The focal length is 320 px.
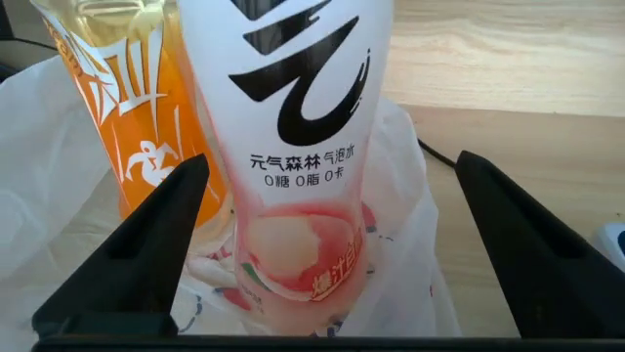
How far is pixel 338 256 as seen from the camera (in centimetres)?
13.0

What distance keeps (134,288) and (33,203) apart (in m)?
0.17

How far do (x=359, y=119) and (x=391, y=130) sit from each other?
0.427 ft

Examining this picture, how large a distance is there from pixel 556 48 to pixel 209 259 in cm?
41.7

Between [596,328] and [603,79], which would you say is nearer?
[596,328]

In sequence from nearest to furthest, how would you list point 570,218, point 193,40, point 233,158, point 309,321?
point 193,40, point 233,158, point 309,321, point 570,218

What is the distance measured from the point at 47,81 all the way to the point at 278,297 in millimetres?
179

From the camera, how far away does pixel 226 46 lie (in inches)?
3.12

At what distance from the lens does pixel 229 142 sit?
10.0 centimetres

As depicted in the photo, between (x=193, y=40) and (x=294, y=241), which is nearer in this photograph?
(x=193, y=40)

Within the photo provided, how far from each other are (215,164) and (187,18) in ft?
0.45

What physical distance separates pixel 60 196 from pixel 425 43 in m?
0.38

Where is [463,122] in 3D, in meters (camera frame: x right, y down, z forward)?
(0.178, -0.062, 0.370)

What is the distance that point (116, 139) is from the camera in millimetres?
172

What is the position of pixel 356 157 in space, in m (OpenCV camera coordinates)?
(0.016, -0.006, 0.110)

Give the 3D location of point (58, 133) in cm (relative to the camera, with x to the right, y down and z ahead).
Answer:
(-15.2, -2.6, 19.5)

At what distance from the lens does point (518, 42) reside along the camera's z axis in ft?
1.18

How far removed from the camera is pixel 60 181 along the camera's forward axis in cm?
20.5

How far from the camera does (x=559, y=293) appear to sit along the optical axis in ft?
0.24

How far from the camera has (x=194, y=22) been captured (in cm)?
8.0

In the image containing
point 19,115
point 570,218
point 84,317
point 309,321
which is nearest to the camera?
point 84,317

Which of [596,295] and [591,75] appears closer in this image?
[596,295]

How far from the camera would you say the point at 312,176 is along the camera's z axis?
0.340 feet
